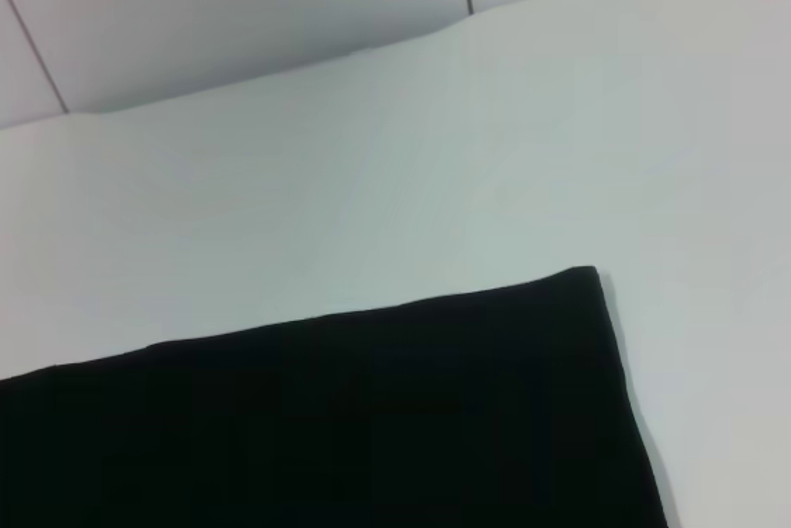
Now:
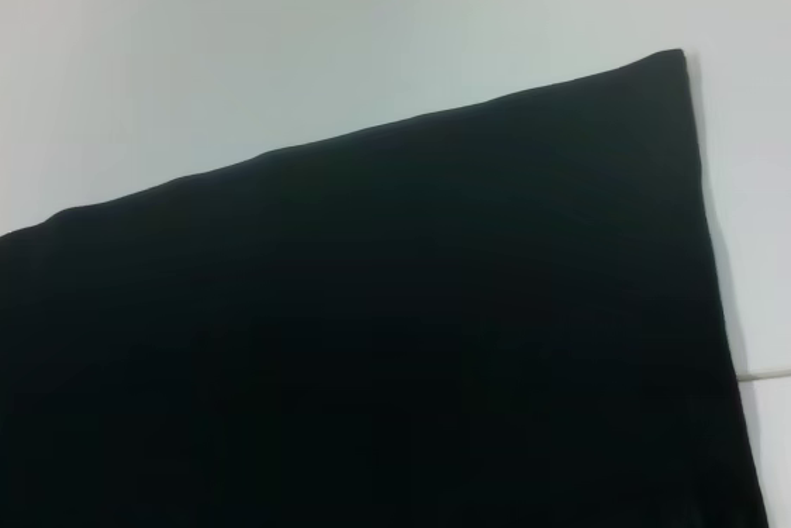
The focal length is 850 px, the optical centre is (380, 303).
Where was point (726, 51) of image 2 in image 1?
[638, 271]
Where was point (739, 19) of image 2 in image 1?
[647, 244]
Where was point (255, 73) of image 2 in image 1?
[148, 268]
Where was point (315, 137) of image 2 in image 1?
[209, 330]
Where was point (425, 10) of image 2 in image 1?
[335, 221]
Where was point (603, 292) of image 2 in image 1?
[530, 500]
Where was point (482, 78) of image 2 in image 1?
[392, 283]
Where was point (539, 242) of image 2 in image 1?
[457, 445]
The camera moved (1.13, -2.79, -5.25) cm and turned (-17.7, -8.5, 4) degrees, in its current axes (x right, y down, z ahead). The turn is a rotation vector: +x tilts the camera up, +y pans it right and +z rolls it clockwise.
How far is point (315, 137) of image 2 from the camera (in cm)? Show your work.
Match in image 1: (209, 330)
Lens distortion: small
Without the rotation = (209, 330) rotated by (17.7, 8.5, -4) degrees = (327, 71)
Parallax in y = 71 − 137 = -66 px
Pixels from centre = 71 − 303 = -232 px
Depth = (focal length × move down − pixels from centre × move ahead) ÷ parallax = (850 × (-2.79) − (-232) × (-5.25)) ÷ (-66) = (-2371.5 − 1218) ÷ (-66) = -3589.5 ÷ (-66) = 54.4 cm
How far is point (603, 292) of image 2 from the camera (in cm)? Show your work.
Match in image 1: (530, 500)
Lens distortion: small
Without the rotation = (530, 500) rotated by (17.7, 8.5, -4) degrees = (665, 220)
Parallax in y = 220 − 292 = -72 px
Pixels from centre = 220 − 303 = -83 px
Depth = (focal length × move down − pixels from centre × move ahead) ÷ parallax = (850 × (-2.79) − (-83) × (-5.25)) ÷ (-72) = (-2371.5 − 435.75) ÷ (-72) = -2807.25 ÷ (-72) = 39.0 cm
